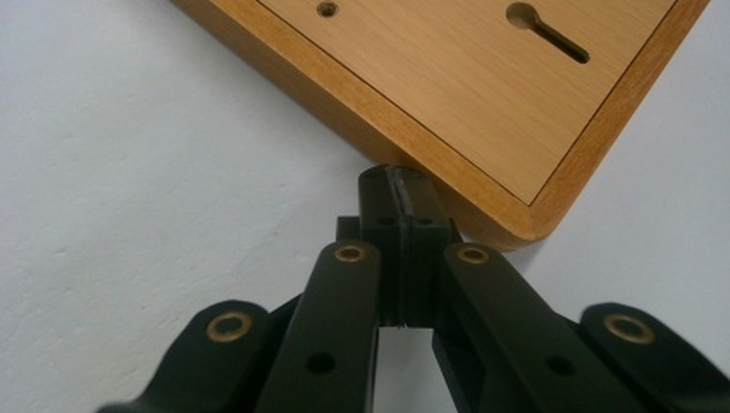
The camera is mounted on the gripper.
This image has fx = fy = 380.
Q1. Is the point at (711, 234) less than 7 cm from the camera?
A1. No.

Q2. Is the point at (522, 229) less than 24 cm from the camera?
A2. Yes.

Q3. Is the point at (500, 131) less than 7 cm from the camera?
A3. No.

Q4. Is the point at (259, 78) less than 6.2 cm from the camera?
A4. No.

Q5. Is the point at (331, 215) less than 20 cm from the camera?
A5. Yes.

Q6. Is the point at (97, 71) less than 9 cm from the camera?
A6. No.

